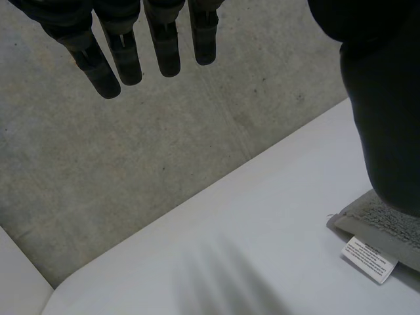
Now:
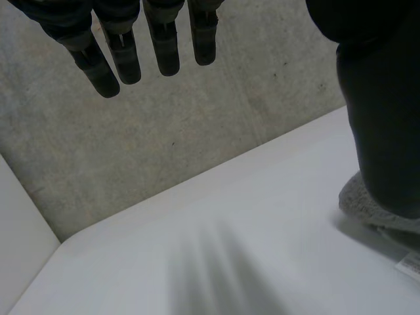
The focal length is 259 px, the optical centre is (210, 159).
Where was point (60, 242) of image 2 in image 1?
[53, 288]
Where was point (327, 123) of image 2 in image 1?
[311, 131]
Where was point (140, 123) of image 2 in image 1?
[128, 151]
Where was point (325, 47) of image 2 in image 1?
[298, 61]
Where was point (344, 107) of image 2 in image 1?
[323, 114]
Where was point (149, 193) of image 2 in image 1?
[144, 222]
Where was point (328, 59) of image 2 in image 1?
[302, 71]
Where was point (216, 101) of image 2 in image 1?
[202, 121]
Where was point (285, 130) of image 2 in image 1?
[272, 142]
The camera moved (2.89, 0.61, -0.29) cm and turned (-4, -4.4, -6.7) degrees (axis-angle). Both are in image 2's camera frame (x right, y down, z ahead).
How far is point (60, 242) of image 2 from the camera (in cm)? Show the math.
In image 1: (53, 288)
Lens distortion: small
With the camera's turn undone = (53, 288) rotated by (4, 4.4, 6.7) degrees = (71, 245)
Shift in x = 71 − 60 = 11 px
Pixels from centre = 71 − 210 = -139 px
Depth = (focal length × move right − pixels from centre × move ahead) ÷ shift = (259 × 2.89 − (-139) × (-0.29)) ÷ 11 = (748.51 − 40.31) ÷ 11 = 708.2 ÷ 11 = 64.4 cm
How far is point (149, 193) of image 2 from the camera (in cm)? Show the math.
In image 1: (144, 222)
Lens distortion: small
With the camera's turn undone = (144, 222) rotated by (4, 4.4, 6.7) degrees = (160, 196)
Shift in x = 160 − 149 = 11 px
Pixels from centre = 160 − 210 = -50 px
Depth = (focal length × move right − pixels from centre × move ahead) ÷ shift = (259 × 2.89 − (-50) × (-0.29)) ÷ 11 = (748.51 − 14.5) ÷ 11 = 734.01 ÷ 11 = 66.7 cm
